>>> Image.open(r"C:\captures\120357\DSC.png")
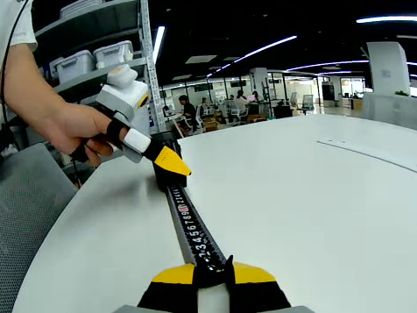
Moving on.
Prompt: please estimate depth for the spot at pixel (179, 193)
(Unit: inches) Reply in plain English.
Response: The spot at pixel (179, 193) lies at roughly 9.1 inches from the camera.

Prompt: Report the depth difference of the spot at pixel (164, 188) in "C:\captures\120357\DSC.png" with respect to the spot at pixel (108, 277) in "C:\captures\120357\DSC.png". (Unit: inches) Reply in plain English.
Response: The depth of the spot at pixel (164, 188) in "C:\captures\120357\DSC.png" exceeds that of the spot at pixel (108, 277) in "C:\captures\120357\DSC.png" by 6.0 inches.

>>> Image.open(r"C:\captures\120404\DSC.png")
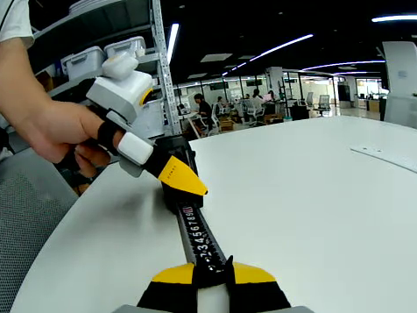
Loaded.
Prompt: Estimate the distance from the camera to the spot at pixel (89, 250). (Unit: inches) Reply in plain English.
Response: The camera sees the spot at pixel (89, 250) at a depth of 6.1 inches.

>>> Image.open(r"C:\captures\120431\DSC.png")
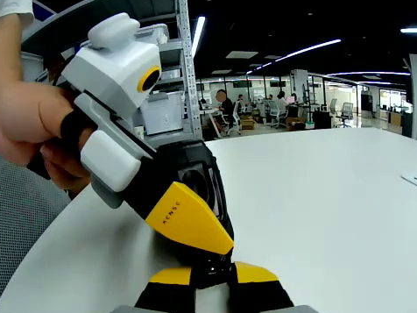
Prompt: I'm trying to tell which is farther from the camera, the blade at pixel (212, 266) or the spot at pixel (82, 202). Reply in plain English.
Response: Of the blade at pixel (212, 266) and the spot at pixel (82, 202), the one sitting further away is the spot at pixel (82, 202).

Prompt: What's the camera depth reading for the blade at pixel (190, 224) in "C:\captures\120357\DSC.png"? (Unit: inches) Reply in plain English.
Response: Along the camera's viewing axis, the blade at pixel (190, 224) in "C:\captures\120357\DSC.png" is 6.4 inches out.

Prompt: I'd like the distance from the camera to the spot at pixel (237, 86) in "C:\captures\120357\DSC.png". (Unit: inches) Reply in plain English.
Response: The distance from the camera to the spot at pixel (237, 86) in "C:\captures\120357\DSC.png" comes out to 223.9 inches.

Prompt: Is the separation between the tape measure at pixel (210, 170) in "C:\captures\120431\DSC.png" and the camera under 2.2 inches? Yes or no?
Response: no

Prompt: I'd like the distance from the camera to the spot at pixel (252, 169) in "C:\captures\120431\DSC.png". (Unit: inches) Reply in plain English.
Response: From the lens, the spot at pixel (252, 169) in "C:\captures\120431\DSC.png" is about 12.0 inches away.

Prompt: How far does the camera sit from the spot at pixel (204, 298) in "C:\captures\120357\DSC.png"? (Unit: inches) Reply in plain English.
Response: Along the camera's viewing axis, the spot at pixel (204, 298) in "C:\captures\120357\DSC.png" is 3.7 inches out.

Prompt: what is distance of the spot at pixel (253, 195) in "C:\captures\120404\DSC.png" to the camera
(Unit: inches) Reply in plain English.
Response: The estimated depth of the spot at pixel (253, 195) in "C:\captures\120404\DSC.png" from the camera is 8.5 inches.

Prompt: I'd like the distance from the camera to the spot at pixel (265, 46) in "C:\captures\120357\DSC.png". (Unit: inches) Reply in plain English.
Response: Relative to the camera, the spot at pixel (265, 46) in "C:\captures\120357\DSC.png" sits at a depth of 171.6 inches.

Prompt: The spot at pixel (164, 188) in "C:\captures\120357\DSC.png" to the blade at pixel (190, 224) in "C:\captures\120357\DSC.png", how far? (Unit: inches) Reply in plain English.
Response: The distance from the spot at pixel (164, 188) in "C:\captures\120357\DSC.png" to the blade at pixel (190, 224) in "C:\captures\120357\DSC.png" is 4.7 inches.

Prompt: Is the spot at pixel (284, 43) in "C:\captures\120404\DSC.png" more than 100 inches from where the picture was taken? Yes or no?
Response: yes

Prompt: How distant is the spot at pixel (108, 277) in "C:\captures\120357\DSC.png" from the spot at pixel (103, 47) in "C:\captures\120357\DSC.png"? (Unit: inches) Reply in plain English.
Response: Straight-line distance, the spot at pixel (103, 47) in "C:\captures\120357\DSC.png" to the spot at pixel (108, 277) in "C:\captures\120357\DSC.png": 57.6 inches.

